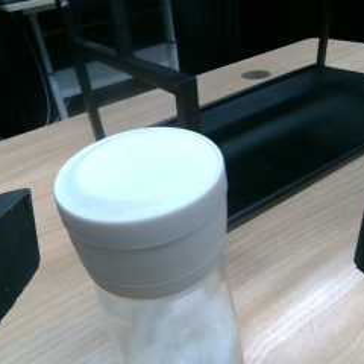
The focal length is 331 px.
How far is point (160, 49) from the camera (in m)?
1.98
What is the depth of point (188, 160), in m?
0.11
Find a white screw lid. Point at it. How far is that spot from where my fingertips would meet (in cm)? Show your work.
Where the fingertips would meet: pixel (190, 204), depth ≈ 11.4 cm
White screw lid: pixel (140, 185), depth ≈ 10.1 cm
Ahead = object depth - fingertip depth = 10.1 - 11.4 = -1.3 cm
Right of the fingertips ≈ -1.6 cm
Down from the fingertips ≈ -0.6 cm
Straight-line distance = √(ahead² + right² + down²) = √((-1.3)² + (-1.6)² + (-0.6)²) = 2.1 cm
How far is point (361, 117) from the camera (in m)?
0.37
